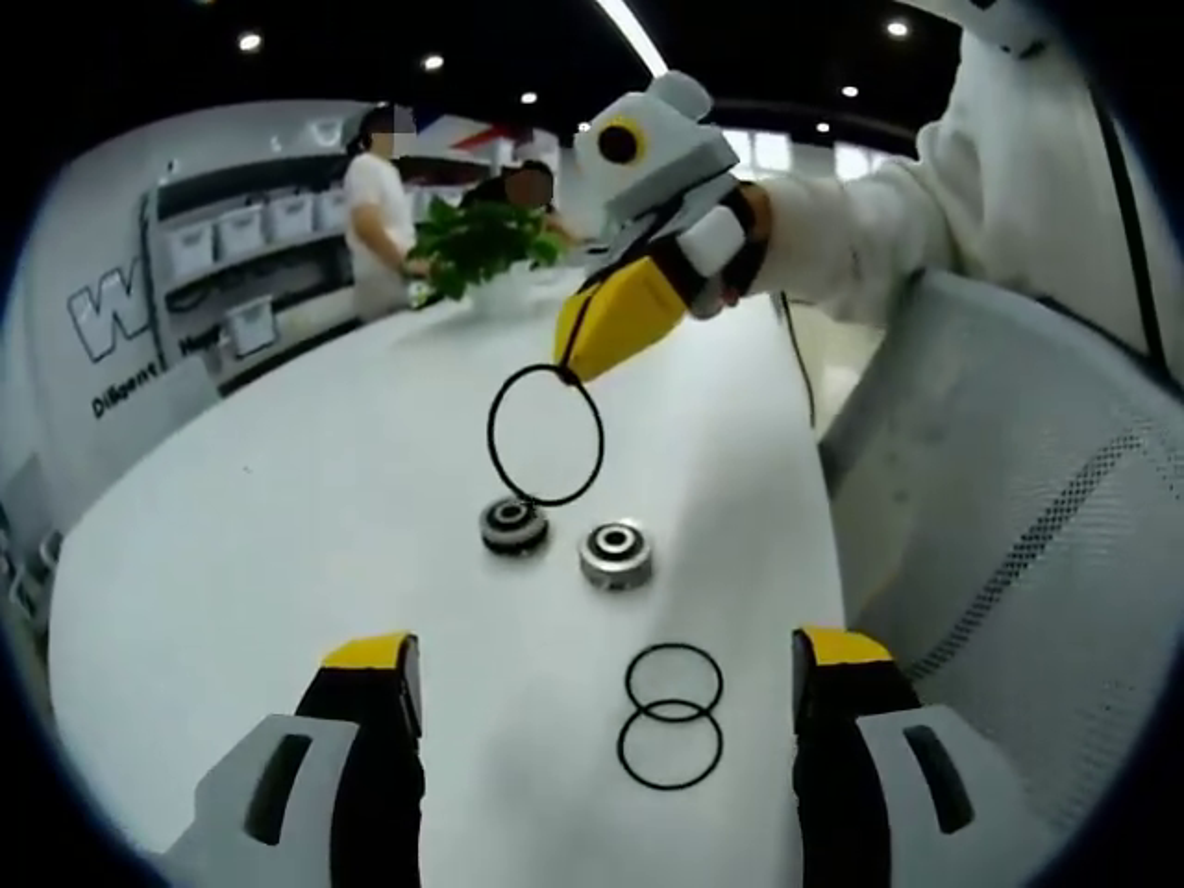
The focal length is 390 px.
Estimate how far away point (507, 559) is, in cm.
22.7
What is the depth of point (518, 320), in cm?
79.4
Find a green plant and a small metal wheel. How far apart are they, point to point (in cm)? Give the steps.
Green plant: pixel (470, 245), depth ≈ 69.2 cm
Small metal wheel: pixel (511, 522), depth ≈ 22.7 cm
Difference across the image ≈ 51.4 cm
Depth difference = 69.2 − 22.7 = 46.5 cm
Total distance = √(difference across the image² + depth difference²) = √(51.4² + 46.5²) = 69.3 cm
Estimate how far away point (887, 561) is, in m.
0.202
